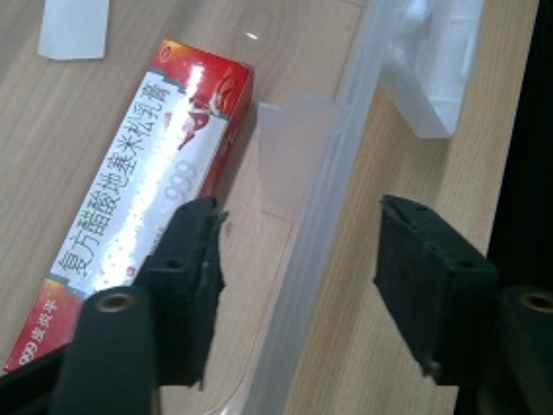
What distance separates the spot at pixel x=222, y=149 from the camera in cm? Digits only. 17.7
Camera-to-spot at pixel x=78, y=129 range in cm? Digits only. 19.5
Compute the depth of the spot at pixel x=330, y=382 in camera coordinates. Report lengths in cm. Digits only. 17.0
